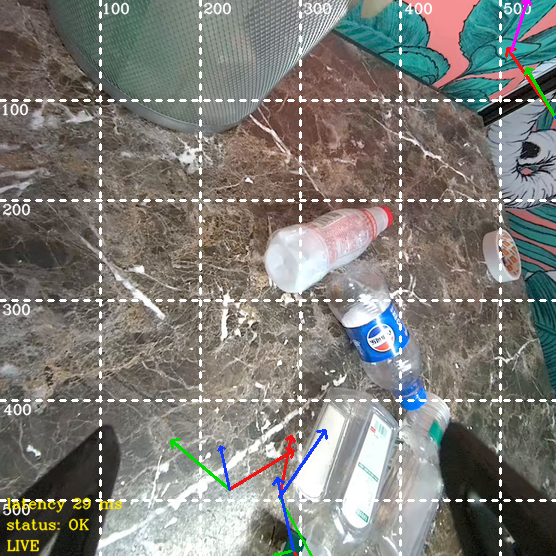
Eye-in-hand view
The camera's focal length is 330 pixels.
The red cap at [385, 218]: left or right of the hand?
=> right
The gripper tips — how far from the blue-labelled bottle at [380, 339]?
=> 25.6 cm
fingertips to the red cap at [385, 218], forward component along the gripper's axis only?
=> 32.3 cm
